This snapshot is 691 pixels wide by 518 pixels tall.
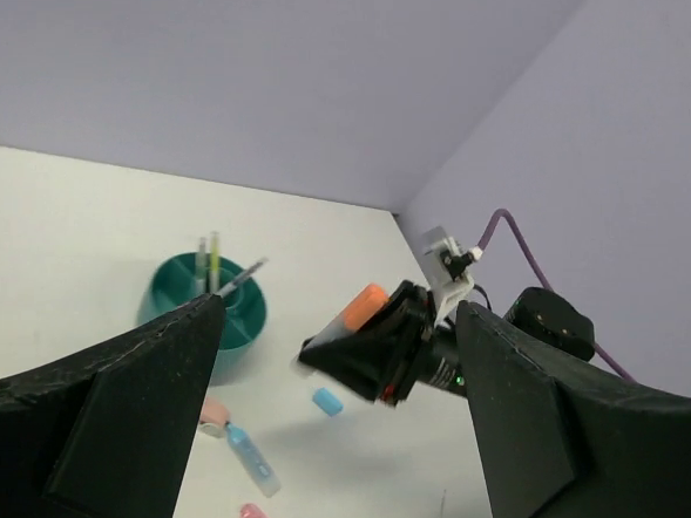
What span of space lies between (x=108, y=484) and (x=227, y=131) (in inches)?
30.09

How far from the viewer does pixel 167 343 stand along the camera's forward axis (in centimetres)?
11.0

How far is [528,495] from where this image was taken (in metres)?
0.087

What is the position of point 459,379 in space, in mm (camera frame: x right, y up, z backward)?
(97, -103, -391)

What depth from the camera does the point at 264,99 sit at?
76.0cm

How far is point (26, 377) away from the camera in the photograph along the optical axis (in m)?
0.083

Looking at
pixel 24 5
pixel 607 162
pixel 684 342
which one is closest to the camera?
pixel 24 5

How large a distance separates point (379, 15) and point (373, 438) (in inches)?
25.36

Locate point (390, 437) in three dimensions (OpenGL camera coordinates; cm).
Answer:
(6.8, -27.2, -69.6)

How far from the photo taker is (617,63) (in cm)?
77.1

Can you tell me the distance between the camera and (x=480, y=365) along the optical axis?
120 mm

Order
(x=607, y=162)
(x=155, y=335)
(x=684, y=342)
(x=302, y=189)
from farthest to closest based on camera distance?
(x=302, y=189) → (x=607, y=162) → (x=684, y=342) → (x=155, y=335)

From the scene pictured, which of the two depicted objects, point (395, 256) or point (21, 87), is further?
point (395, 256)

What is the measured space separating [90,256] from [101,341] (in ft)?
0.432

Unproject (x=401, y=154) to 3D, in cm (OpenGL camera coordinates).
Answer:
(12.2, 22.6, -99.3)

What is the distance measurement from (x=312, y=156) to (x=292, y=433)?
1.717ft

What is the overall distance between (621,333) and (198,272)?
0.673m

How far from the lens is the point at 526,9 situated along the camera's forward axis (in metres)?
0.793

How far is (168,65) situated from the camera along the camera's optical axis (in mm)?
657

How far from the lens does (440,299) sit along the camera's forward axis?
0.381 m

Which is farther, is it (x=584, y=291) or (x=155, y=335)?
(x=584, y=291)

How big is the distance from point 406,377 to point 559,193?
2.015ft

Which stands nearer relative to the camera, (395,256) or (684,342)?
(684,342)
